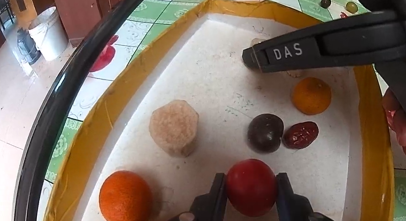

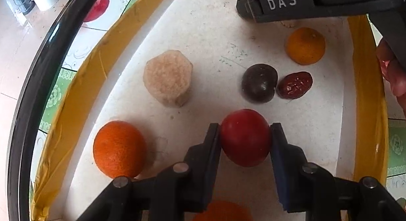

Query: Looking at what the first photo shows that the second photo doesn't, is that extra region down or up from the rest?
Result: up
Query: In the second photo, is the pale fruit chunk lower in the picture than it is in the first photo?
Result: no
